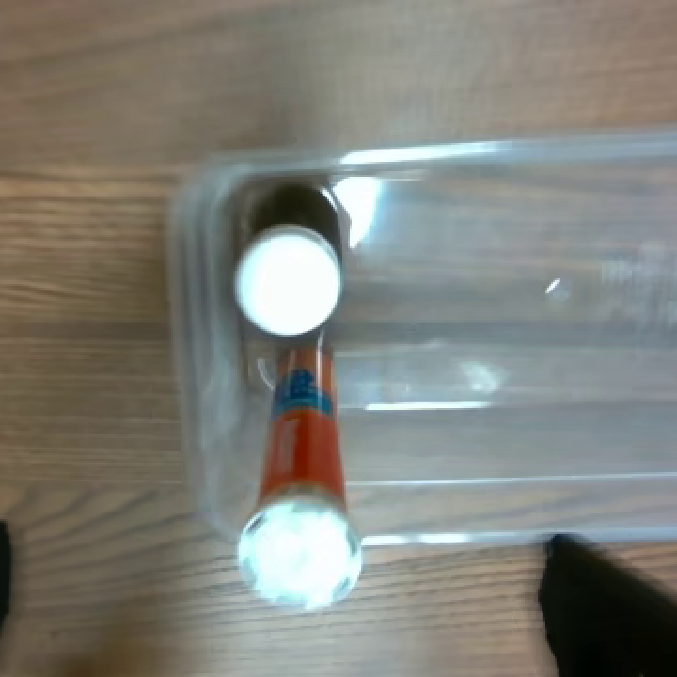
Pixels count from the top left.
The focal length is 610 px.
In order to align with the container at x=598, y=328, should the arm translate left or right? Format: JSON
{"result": "right"}
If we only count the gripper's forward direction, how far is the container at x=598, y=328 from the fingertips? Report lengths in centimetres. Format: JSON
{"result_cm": 18.9}
